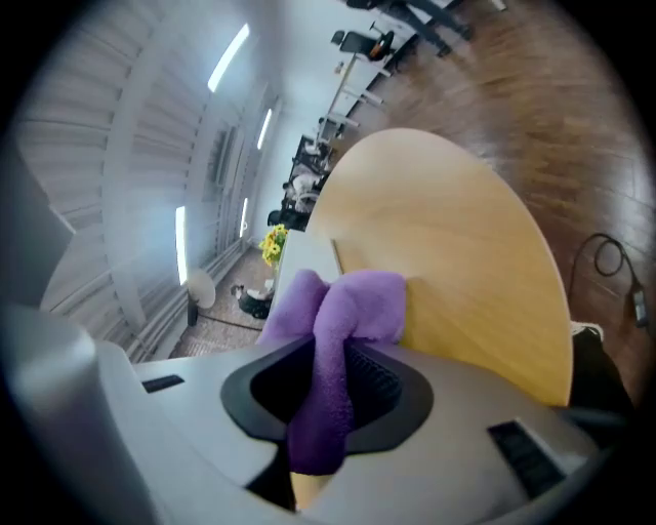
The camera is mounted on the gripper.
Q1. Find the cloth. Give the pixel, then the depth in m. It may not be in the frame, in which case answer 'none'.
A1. x=343, y=308, 0.10 m

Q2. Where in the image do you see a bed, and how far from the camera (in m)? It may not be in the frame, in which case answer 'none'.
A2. none

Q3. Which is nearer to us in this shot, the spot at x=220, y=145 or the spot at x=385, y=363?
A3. the spot at x=385, y=363

